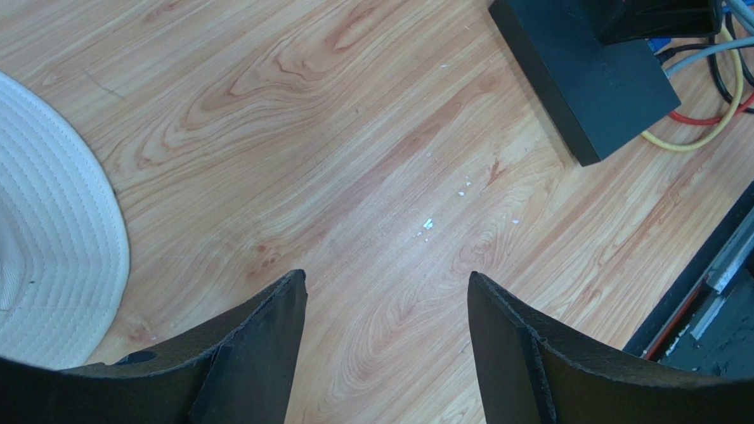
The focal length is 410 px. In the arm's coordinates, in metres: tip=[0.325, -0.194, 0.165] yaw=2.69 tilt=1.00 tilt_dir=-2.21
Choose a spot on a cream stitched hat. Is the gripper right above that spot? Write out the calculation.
Cream stitched hat: at (33, 228)
Where the gripper would land: (329, 277)
Gap right in the picture ≈ -0.164 m
Gap up in the picture ≈ 0.026 m
Picture right, in the arm's axes = (cos(yaw), sin(yaw)) = (cos(2.69), sin(2.69)) = (-0.900, 0.436)
Picture up, in the arm's axes = (-sin(yaw), cos(yaw)) = (-0.436, -0.900)
Move = gap right × picture right + gap up × picture up = -0.164 × (-0.900, 0.436) + 0.026 × (-0.436, -0.900) = (0.136, -0.095) m
Target = tip + move = (0.325, -0.194) + (0.136, -0.095) = (0.461, -0.289) m
Length of the move = √(0.136² + (-0.095)²) = 0.166 m
Lined up (within 0.02 m)? 0.166 ≥ 0.02, so no
